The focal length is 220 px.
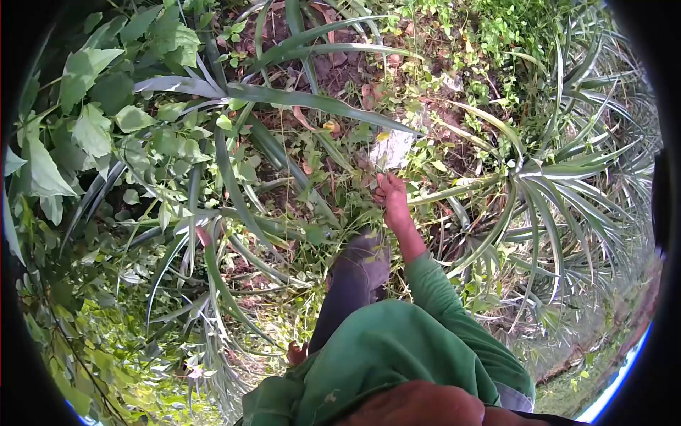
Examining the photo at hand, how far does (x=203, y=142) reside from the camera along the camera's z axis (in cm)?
54.7

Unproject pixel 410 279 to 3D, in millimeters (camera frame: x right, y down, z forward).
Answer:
(160, 165, 433)

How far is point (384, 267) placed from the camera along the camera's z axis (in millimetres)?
764

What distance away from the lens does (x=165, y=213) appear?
1.340 feet

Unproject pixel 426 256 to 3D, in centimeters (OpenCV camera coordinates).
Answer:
(18.5, 11.2, 41.7)

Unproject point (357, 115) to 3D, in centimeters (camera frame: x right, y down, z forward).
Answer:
(2.9, -12.6, 29.4)

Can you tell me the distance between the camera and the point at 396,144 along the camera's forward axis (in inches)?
26.09

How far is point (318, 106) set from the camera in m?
0.306

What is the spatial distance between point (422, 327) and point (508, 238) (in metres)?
0.886

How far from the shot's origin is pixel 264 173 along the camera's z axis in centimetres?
77.8

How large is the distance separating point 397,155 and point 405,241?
0.342 metres

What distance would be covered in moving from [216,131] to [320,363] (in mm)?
605

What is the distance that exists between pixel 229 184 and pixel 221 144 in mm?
122

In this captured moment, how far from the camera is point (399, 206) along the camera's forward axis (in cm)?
44.7

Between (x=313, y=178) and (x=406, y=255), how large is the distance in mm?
348

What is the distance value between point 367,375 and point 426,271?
0.270 meters

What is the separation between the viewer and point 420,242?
1.430 feet

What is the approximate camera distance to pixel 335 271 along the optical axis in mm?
585
